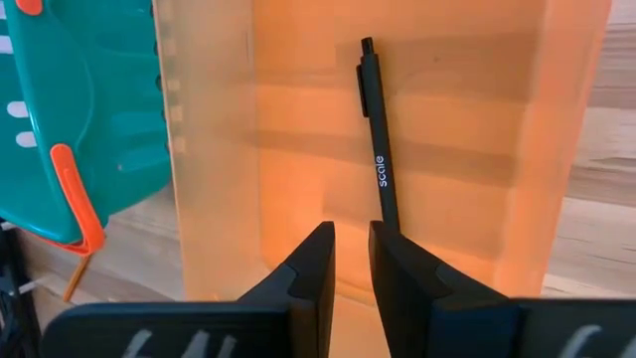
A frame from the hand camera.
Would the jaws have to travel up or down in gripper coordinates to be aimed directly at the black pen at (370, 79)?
Up.
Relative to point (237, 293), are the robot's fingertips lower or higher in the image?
Higher.
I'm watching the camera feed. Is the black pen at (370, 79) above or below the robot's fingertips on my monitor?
Above.
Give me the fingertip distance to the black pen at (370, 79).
10.4 cm.
